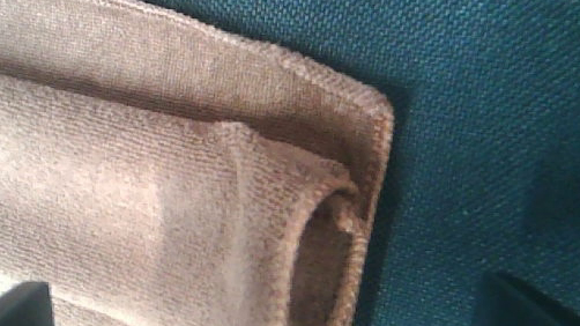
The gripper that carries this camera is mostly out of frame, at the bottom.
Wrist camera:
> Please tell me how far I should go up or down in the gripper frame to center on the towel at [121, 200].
up by 0.6 inches
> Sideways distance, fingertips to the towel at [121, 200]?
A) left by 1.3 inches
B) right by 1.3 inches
A
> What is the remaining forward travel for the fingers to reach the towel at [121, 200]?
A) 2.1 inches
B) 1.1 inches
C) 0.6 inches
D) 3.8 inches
B
